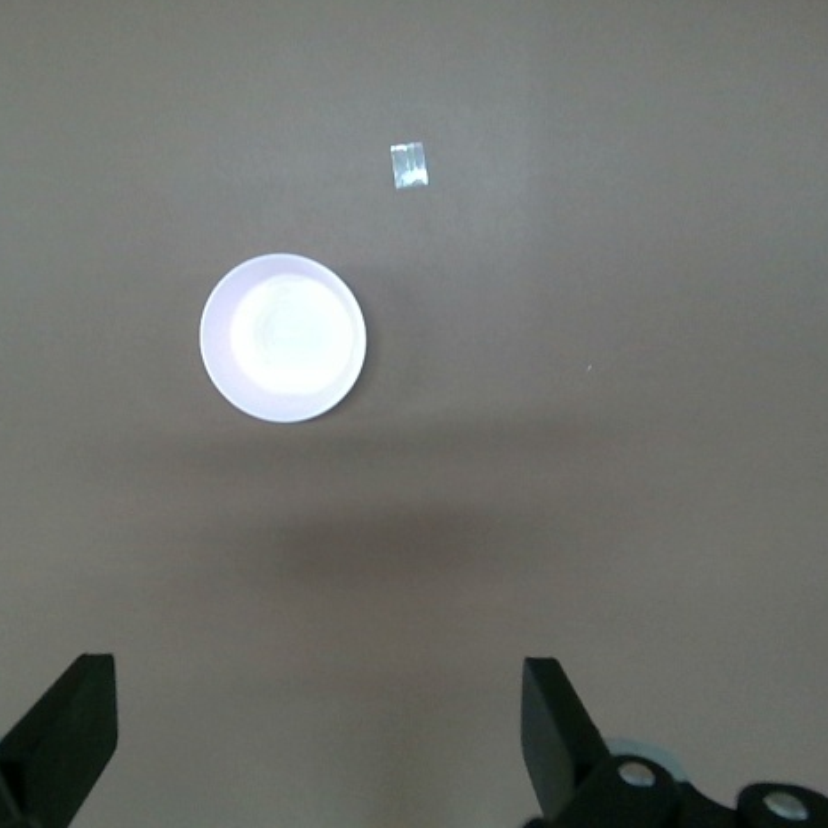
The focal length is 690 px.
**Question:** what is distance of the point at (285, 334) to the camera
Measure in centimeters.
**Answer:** 53.2

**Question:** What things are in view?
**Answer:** A round white dish, a small shiny rectangular piece, black gripper fingers, and a partly hidden pale object.

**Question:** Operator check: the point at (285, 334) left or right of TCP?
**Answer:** left

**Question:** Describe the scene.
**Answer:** A round white dish sits on a plain grayish-brown surface, with a small shiny rectangular piece above and to the right of it. Two black gripper fingers reach in from the bottom corners, and a pale object is partly hidden behind the right one. Soft shadows fall across the middle of the surface.

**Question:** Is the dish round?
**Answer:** Yes, the dish is round.

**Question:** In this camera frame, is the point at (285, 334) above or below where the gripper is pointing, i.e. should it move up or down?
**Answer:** up

